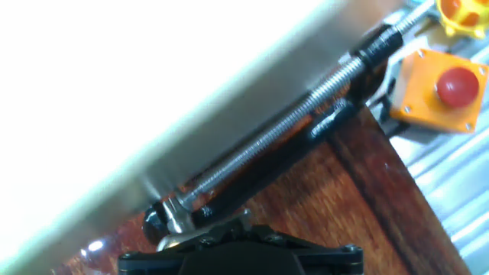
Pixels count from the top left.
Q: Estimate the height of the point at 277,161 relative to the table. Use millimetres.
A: 43
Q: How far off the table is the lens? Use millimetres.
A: 417
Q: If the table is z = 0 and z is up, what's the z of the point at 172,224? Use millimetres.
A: 139
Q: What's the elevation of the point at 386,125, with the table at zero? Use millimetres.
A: 0
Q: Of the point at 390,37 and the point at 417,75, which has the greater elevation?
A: point at 390,37
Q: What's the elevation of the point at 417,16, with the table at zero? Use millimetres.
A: 112
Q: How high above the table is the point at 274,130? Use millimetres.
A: 123
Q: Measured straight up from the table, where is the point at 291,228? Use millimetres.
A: 0
